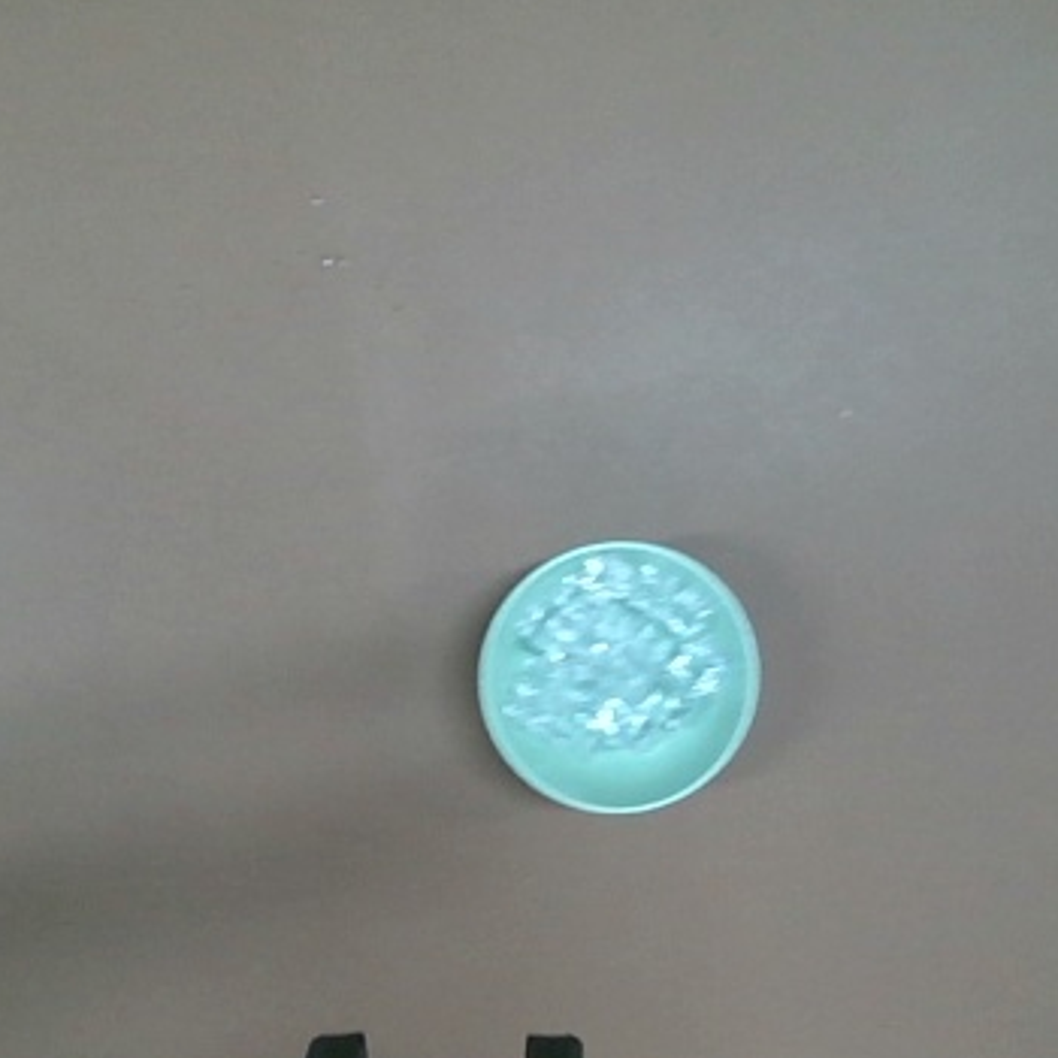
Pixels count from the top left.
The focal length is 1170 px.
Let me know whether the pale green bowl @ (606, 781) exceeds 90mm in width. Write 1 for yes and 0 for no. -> 1
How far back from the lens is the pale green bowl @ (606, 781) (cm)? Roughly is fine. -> Somewhere near 60cm.
